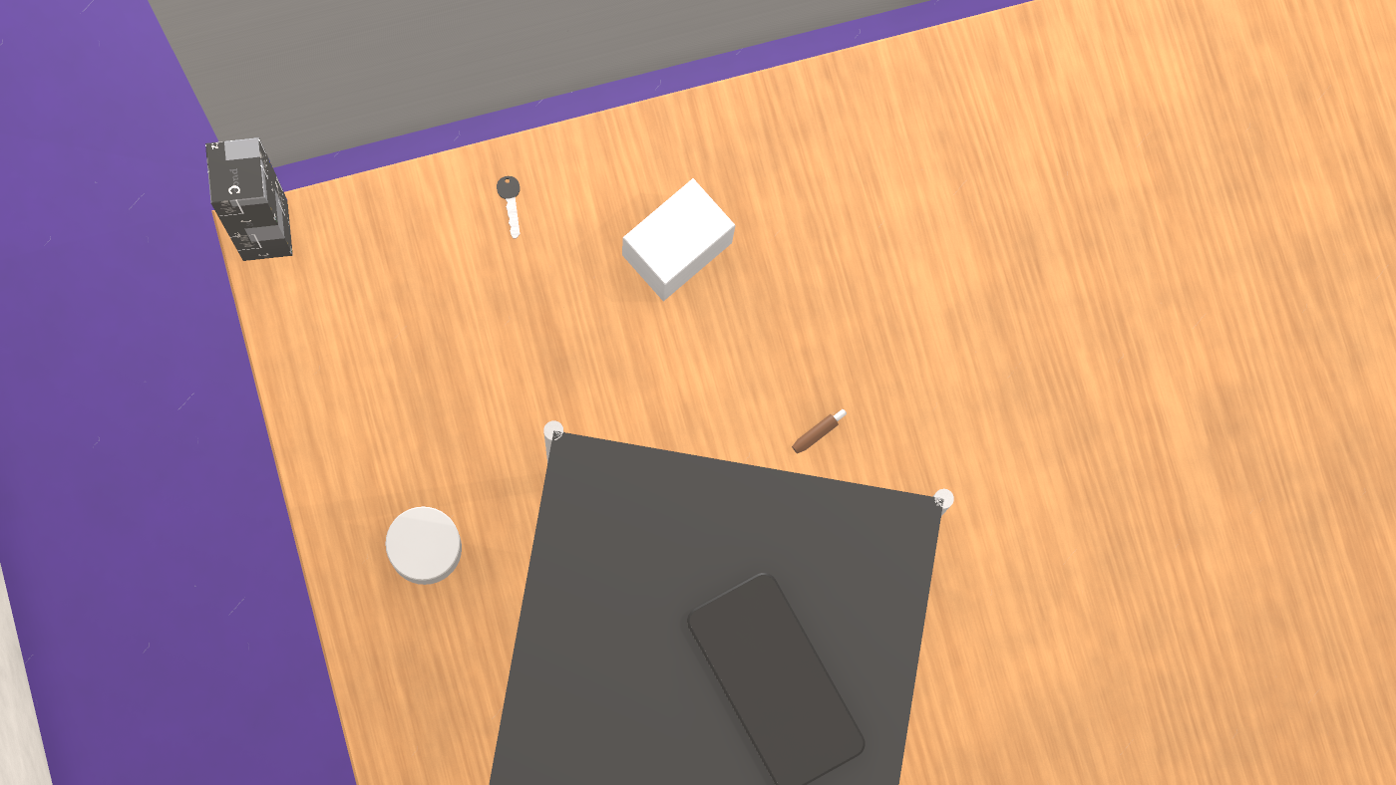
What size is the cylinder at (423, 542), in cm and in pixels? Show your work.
True span ≈ 6.0 cm
Opposite edges: (423, 507), (423, 584)
Span in pixels = 584 - 507 = 77 px
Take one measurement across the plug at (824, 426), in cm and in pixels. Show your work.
True span ≈ 5.2 cm
Opposite edges: (795, 449), (845, 410)
Span in pixels = √((845 - 795)² + (449 - 410)²) = 63 px
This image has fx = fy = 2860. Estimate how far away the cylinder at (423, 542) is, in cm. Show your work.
Distance from the camera = focal length · true span / span in pixels = 2860 · 6.0 / 77 = 222.9 cm
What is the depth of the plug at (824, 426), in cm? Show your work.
Distance from the camera = focal length · true span / span in pixels = 2860 · 5.2 / 63 = 236.1 cm
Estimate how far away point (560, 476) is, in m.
2.032
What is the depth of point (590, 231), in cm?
231.5
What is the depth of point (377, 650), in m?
2.251
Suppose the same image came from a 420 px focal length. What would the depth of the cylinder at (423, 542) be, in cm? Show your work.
Distance from the camera = focal length · true span / span in pixels = 420 · 6.0 / 77 = 32.7 cm
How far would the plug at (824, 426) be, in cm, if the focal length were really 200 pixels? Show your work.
Distance from the camera = focal length · true span / span in pixels = 200 · 5.2 / 63 = 16.5 cm
